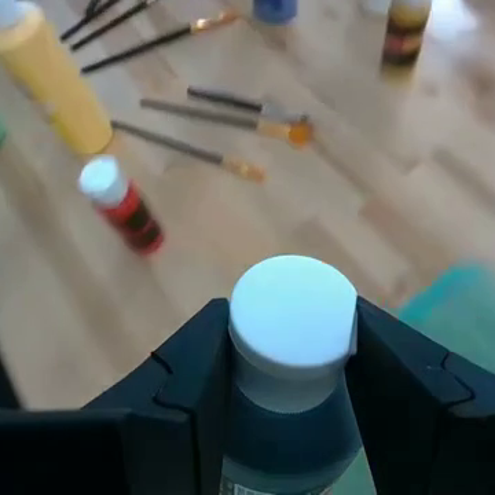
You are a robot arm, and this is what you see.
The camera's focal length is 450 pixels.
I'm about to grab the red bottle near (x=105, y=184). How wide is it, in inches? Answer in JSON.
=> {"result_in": 1.1}
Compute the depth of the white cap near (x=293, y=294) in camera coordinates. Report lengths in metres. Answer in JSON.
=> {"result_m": 0.091}
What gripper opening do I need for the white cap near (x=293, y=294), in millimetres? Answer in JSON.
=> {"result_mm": 24}
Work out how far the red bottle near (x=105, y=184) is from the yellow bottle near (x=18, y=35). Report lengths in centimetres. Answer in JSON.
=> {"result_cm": 13.2}
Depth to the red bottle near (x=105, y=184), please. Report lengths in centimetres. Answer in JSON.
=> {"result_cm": 30.0}
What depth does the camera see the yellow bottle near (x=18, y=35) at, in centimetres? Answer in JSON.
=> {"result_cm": 31.9}
